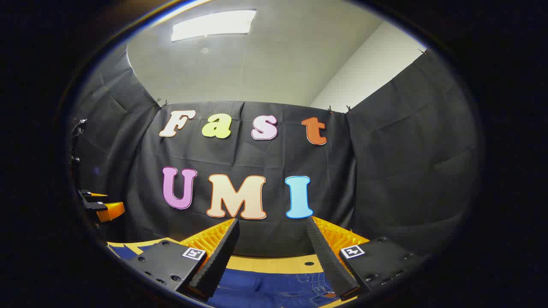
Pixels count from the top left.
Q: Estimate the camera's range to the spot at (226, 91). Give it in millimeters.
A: Approximately 2146 millimeters.
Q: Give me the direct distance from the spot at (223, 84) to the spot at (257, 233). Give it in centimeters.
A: Around 247.7 centimeters.
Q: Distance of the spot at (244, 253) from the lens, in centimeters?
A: About 60.9 centimeters from the camera.
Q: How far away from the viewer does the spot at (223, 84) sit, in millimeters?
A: About 1955 millimeters.
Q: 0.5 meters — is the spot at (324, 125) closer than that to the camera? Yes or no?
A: no
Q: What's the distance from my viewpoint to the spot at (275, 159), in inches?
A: About 33.6 inches from the camera.
